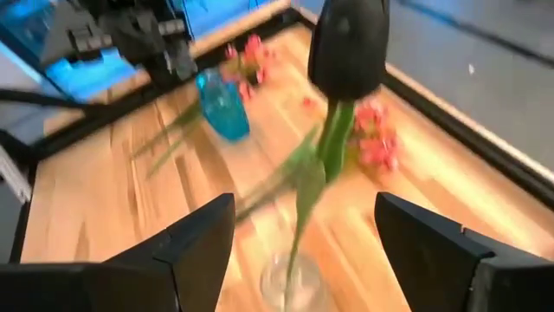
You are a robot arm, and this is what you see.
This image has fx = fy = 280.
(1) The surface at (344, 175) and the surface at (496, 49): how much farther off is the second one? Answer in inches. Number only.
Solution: 48.8
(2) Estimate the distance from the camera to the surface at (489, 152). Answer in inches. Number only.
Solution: 15.0
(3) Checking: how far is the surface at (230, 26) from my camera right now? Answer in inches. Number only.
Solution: 31.4
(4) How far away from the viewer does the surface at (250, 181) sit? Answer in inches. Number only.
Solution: 18.5
